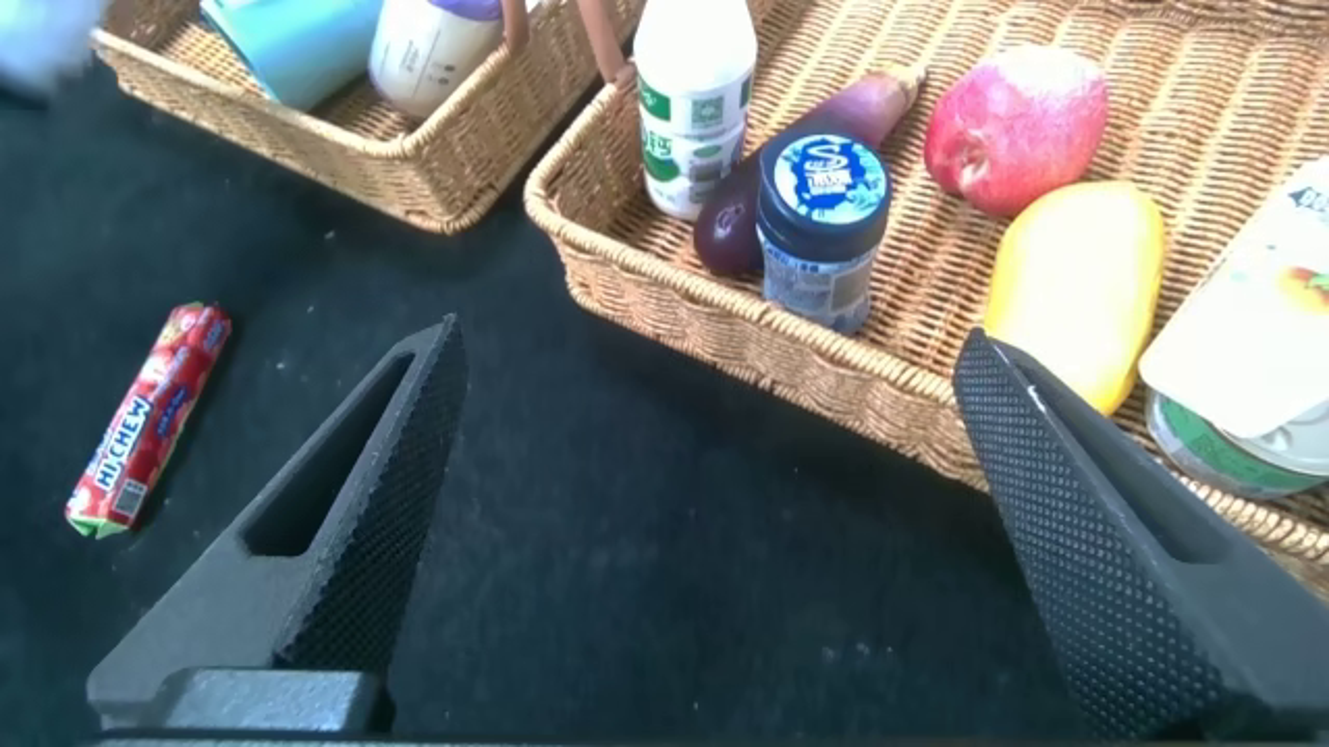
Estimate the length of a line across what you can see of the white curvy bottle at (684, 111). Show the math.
True size: about 4.6 cm
Endpoints: (640, 111), (746, 111)
Size in pixels = 746 - 640 = 106 px
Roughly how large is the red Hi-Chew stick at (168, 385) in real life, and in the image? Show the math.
True size: about 13.3 cm
Endpoints: (90, 534), (212, 305)
Size in pixels = sqrt((212 - 90)^2 + (534 - 305)^2) = 259 px
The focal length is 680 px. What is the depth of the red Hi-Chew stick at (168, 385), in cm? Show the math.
Depth = focal length * true size / size in pixels = 680 * 13.3 / 259 = 34.9 cm
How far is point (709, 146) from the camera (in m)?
0.303
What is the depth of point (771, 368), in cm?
29.2
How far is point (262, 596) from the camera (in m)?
0.073
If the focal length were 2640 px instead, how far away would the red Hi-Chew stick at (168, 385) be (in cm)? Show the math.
Depth = focal length * true size / size in pixels = 2640 * 13.3 / 259 = 135.6 cm
